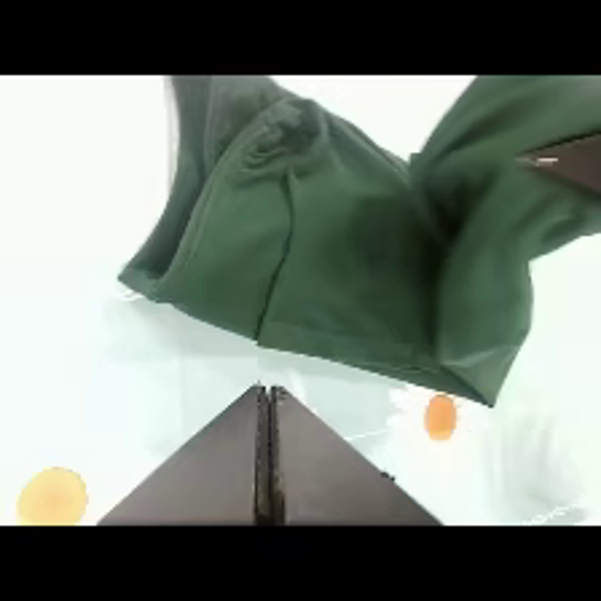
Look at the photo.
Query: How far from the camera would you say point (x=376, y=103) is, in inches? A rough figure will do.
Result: 20 in.
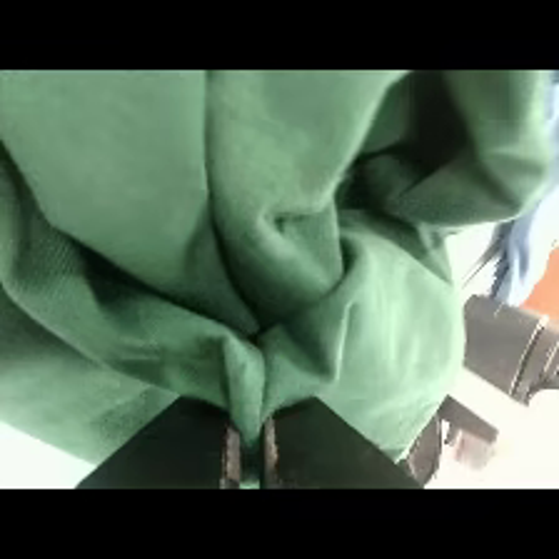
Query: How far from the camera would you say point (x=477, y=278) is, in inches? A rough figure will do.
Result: 24 in.
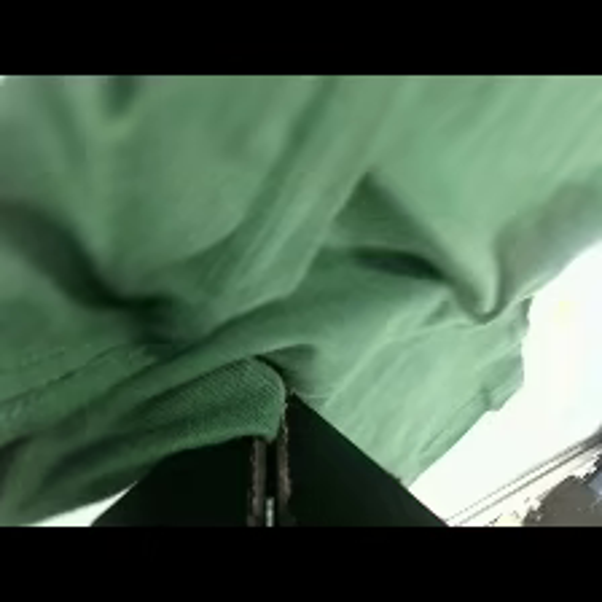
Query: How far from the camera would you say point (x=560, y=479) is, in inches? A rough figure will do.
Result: 22 in.
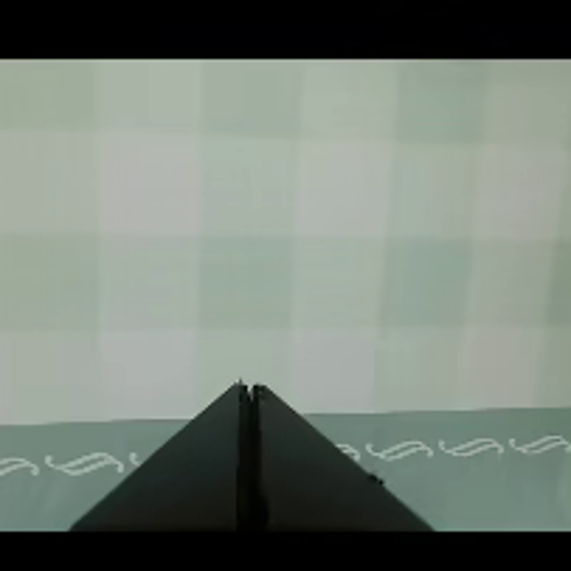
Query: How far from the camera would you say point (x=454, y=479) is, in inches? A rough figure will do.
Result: 12 in.
